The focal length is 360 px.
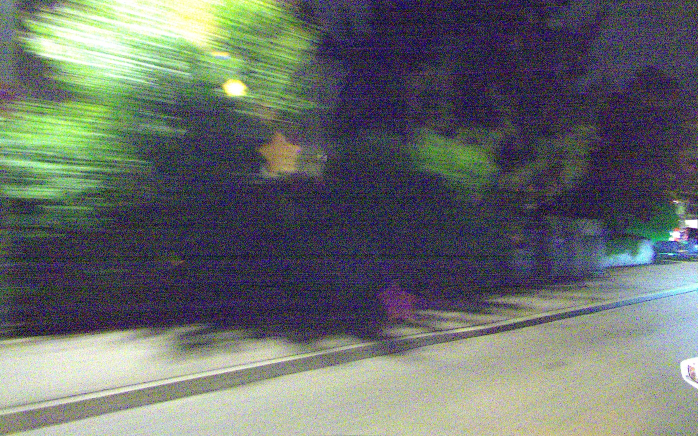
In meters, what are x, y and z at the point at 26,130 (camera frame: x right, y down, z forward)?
(-3.90, -1.04, 4.29)

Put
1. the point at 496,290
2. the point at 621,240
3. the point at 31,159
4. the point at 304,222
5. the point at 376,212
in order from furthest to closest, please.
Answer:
the point at 621,240 > the point at 496,290 > the point at 376,212 > the point at 304,222 > the point at 31,159

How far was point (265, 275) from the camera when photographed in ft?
18.4

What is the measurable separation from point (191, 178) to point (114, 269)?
1481mm

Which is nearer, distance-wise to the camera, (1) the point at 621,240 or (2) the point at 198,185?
(2) the point at 198,185

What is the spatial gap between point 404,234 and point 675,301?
18.8ft

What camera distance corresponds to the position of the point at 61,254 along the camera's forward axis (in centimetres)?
436

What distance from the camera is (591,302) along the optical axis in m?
6.80

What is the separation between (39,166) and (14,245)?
92 centimetres

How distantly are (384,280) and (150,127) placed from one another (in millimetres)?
4483

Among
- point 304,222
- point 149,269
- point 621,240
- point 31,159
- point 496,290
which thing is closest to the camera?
point 31,159

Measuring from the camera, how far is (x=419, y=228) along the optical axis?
7171mm

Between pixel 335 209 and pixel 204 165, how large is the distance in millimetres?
2244

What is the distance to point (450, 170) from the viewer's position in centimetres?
741

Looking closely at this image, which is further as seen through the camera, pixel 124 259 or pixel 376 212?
pixel 376 212

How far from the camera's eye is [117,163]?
15.2 ft

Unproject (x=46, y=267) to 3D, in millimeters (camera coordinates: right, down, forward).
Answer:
(-3663, 539, 4295)

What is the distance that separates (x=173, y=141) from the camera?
482cm

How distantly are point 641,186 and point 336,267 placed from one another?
1310 centimetres

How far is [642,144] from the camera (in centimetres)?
1219

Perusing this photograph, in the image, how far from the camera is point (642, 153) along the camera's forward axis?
1256cm

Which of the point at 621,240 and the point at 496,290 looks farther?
the point at 621,240

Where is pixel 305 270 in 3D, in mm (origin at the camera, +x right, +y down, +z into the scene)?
(-778, 807, 6024)
